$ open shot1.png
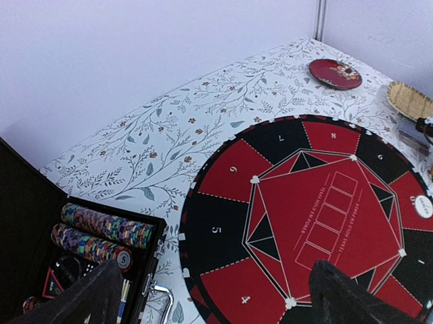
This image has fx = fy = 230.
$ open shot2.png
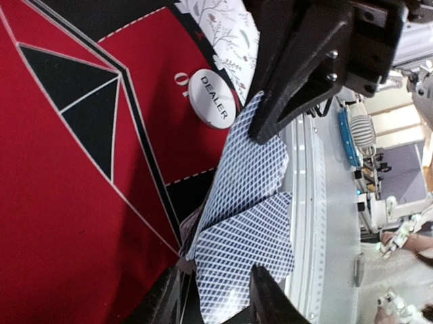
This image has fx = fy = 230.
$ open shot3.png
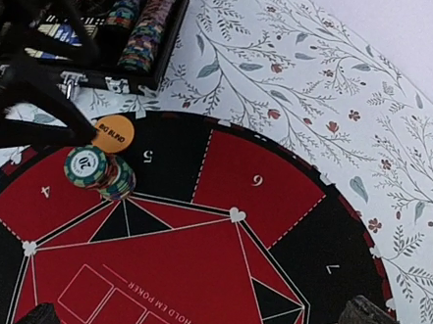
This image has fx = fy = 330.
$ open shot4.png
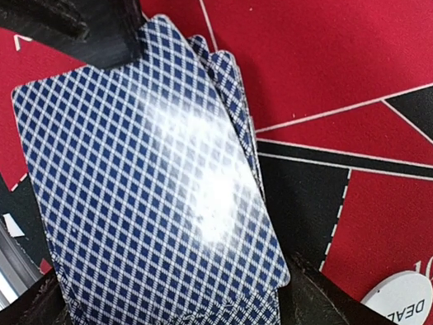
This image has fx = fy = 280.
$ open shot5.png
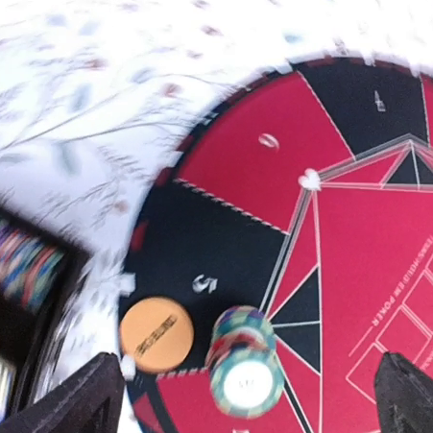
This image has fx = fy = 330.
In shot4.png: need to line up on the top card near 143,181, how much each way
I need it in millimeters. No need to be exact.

left by 10, up by 43

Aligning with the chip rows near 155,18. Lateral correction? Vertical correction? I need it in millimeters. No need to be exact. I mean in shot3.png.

left by 51, up by 73

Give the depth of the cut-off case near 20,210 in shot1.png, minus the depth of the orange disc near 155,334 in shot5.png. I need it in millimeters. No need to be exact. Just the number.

85

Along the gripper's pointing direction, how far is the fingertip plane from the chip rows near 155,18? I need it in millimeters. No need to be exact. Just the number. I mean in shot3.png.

362

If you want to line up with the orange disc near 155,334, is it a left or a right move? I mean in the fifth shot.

left

